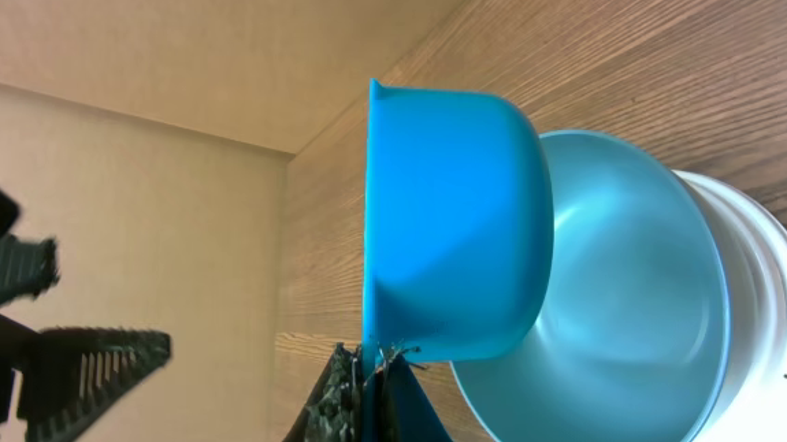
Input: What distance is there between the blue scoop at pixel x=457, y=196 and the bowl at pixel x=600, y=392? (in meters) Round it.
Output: About 0.22 m.
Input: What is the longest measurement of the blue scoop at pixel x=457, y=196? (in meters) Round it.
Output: About 0.07 m.
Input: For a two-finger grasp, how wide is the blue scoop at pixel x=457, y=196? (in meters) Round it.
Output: About 0.04 m.
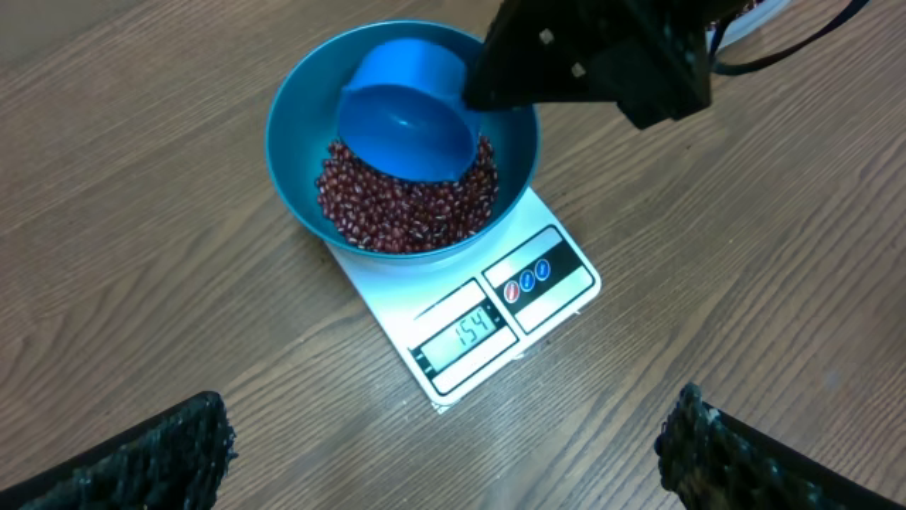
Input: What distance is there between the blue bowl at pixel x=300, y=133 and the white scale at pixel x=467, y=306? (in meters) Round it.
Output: About 0.16 m.
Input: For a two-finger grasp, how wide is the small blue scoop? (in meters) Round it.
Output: About 0.08 m.
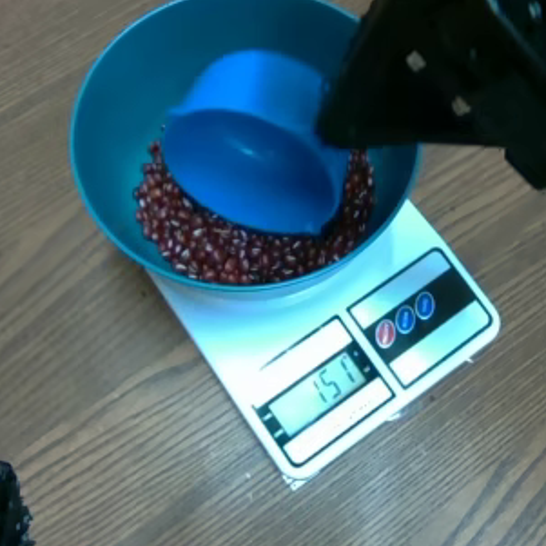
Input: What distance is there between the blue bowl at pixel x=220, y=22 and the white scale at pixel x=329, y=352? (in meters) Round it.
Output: About 0.19 m.
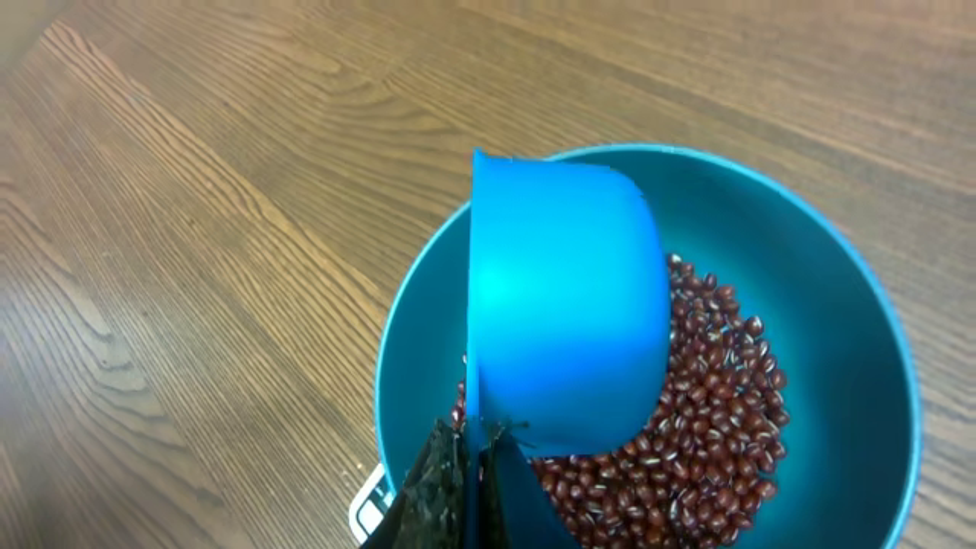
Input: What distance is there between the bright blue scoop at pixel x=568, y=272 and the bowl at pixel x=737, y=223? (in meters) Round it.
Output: About 0.11 m.
